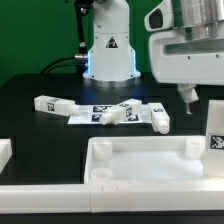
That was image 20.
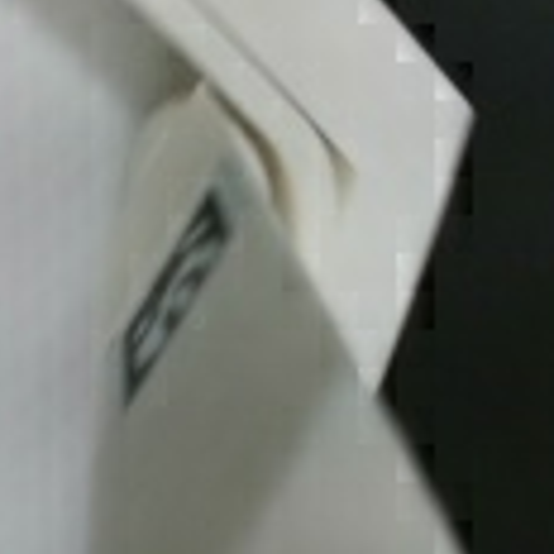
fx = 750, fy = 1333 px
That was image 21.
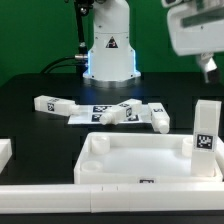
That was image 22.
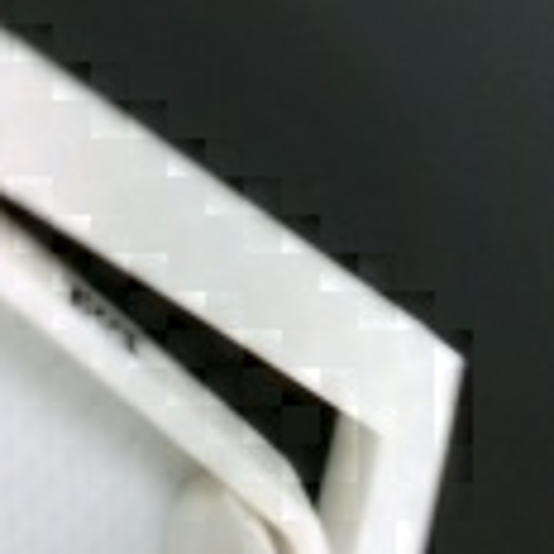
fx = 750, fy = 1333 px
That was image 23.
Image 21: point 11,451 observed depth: 7 inches
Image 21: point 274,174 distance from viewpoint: 7 inches
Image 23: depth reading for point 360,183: 9 inches
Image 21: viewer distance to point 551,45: 8 inches
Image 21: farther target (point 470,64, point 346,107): point 470,64
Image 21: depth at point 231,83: 6 inches
